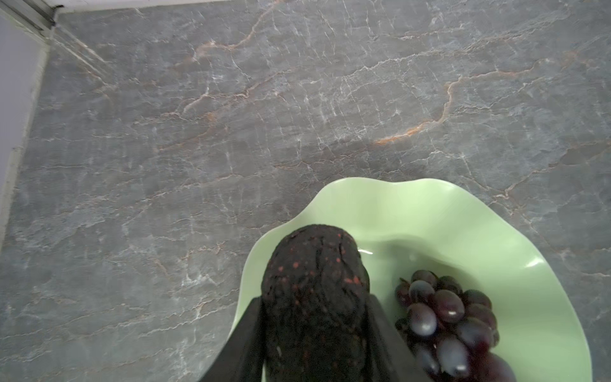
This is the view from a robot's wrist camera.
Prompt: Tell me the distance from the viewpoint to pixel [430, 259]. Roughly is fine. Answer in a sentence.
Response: As far as I can tell, pixel [430, 259] is 189 millimeters from the camera.

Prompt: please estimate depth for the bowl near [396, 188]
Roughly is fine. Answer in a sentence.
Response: The image puts the bowl near [396, 188] at a depth of 155 millimeters.

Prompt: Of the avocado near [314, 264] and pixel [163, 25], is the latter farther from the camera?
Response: Yes.

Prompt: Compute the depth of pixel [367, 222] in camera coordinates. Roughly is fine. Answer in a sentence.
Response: Relative to the camera, pixel [367, 222] sits at a depth of 181 millimeters.

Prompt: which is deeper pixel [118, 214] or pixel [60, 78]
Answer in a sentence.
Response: Checking pixel [118, 214] against pixel [60, 78], the farther from the camera turns out to be pixel [60, 78].

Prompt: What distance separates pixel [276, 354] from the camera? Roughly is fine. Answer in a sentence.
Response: The camera sees pixel [276, 354] at a depth of 76 millimeters.

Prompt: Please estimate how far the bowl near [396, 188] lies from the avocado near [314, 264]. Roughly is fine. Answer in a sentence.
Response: Between the bowl near [396, 188] and the avocado near [314, 264], the distance is 99 millimeters.

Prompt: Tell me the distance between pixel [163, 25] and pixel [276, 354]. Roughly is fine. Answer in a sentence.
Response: Taking depth into account, pixel [163, 25] and pixel [276, 354] are 362 millimeters apart.

